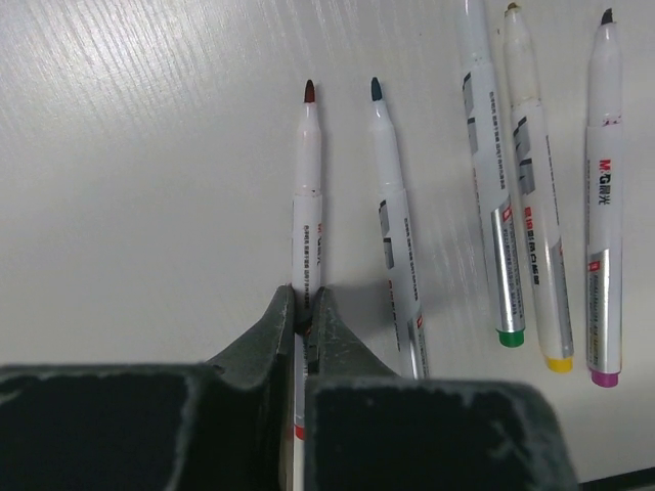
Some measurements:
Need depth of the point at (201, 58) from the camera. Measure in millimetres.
approximately 125 millimeters
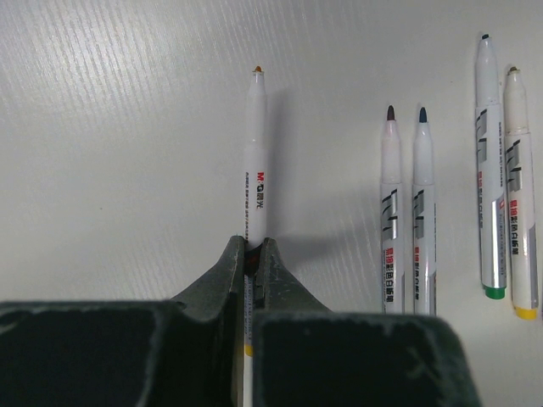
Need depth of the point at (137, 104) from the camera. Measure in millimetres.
approximately 148 millimeters
